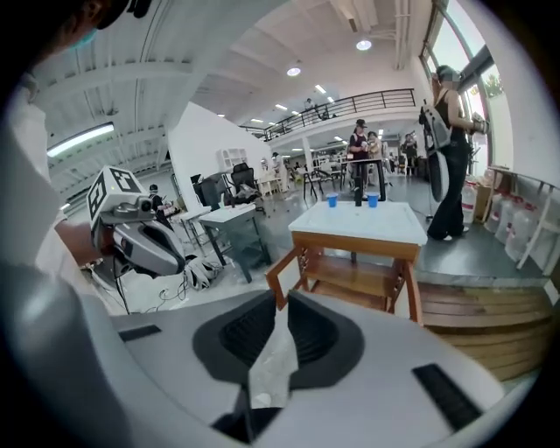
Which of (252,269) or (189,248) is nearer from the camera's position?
(252,269)

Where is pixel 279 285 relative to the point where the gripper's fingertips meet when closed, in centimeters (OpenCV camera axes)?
(-0.3, 24.6, 48.6)

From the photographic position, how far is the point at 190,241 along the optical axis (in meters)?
2.401

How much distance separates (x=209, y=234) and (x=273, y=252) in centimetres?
86.9

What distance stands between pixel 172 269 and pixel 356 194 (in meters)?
0.849

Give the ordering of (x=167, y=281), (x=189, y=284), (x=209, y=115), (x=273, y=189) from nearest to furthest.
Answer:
1. (x=189, y=284)
2. (x=167, y=281)
3. (x=209, y=115)
4. (x=273, y=189)

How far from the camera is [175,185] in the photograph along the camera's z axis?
12.864 feet

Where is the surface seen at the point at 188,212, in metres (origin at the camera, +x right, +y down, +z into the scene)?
(-1.940, -0.230, 2.404)

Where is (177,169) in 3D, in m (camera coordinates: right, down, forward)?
(-2.181, -1.127, 2.207)

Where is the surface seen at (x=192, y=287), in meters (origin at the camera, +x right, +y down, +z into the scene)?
(-1.068, 0.775, 1.315)

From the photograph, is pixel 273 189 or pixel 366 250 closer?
pixel 366 250

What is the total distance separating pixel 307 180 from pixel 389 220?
2.863 meters

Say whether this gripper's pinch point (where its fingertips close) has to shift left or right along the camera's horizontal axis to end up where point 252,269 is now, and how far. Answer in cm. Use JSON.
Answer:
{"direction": "left", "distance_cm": 36.5}

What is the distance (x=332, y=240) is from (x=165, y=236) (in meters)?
0.568

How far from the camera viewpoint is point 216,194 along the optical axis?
2488mm

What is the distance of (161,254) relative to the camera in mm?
132

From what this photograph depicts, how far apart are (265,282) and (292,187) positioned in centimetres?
365.9

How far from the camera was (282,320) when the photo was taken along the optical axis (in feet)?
2.928

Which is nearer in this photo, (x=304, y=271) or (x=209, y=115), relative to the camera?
(x=304, y=271)

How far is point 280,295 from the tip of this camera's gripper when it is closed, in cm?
58.1

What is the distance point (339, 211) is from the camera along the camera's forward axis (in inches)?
28.68

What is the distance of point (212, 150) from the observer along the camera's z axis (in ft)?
10.257

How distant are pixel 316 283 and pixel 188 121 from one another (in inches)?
160.10

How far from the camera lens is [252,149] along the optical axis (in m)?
4.572

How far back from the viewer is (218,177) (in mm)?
2455

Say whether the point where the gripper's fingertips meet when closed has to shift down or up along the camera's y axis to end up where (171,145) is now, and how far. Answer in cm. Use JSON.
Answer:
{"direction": "up", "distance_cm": 165.7}

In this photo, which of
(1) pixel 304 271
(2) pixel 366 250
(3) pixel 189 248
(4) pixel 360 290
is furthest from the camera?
(3) pixel 189 248
